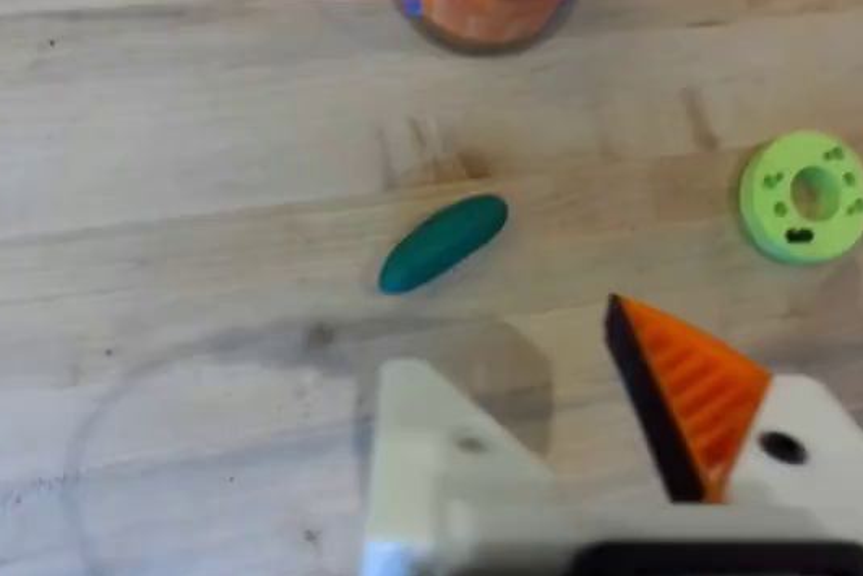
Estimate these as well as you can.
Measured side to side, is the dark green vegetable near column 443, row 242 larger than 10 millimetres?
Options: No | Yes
Yes
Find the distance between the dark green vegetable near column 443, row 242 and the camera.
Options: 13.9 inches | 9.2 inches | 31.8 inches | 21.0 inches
13.9 inches
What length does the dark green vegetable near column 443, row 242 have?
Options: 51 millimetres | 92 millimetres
92 millimetres
